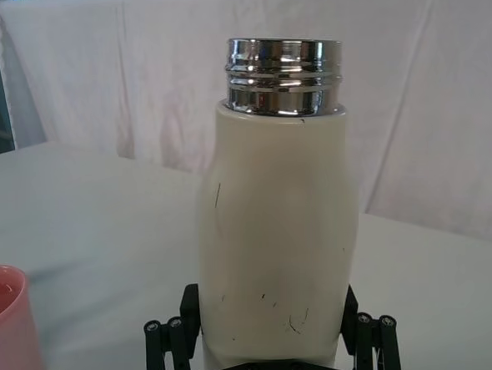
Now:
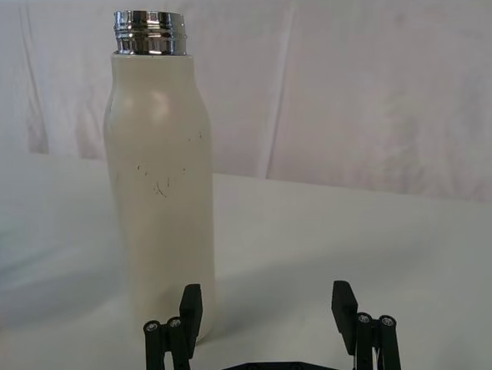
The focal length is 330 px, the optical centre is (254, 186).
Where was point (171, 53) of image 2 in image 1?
[314, 111]
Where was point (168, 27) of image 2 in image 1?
[316, 67]
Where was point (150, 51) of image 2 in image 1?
[281, 111]
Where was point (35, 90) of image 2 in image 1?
[126, 92]
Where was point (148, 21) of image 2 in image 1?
[284, 58]
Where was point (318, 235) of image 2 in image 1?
[452, 320]
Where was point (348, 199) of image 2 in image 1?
[485, 260]
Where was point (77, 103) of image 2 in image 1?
[163, 107]
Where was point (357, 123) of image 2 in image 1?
out of view
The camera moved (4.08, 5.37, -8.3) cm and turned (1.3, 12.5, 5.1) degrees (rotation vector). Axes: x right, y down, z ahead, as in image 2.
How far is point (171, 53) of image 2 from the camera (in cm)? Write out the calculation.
Same point in image 1: (314, 111)
Lens distortion: small
Without the rotation = (314, 111) rotated by (-1.3, -12.5, -5.1) degrees = (235, 118)
Shift in y = 118 − 53 = 65 px
Pixels from centre = 118 − 186 = -68 px
Depth = (focal length × move down − pixels from centre × move ahead) ÷ shift = (330 × 5.37 − (-68) × (-8.3)) ÷ 65 = (1772.1 − 564.4) ÷ 65 = 1207.7 ÷ 65 = 18.6 cm
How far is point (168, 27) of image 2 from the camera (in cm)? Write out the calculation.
Same point in image 1: (316, 67)
Lens distortion: small
Without the rotation = (316, 67) rotated by (-1.3, -12.5, -5.1) degrees = (233, 75)
Shift in x = 233 − 168 = 65 px
Pixels from centre = 233 − 254 = -21 px
Depth = (focal length × move right − pixels from centre × move ahead) ÷ shift = (330 × 4.08 − (-21) × (-8.3)) ÷ 65 = (1346.4 − 174.3) ÷ 65 = 1172.1 ÷ 65 = 18.0 cm
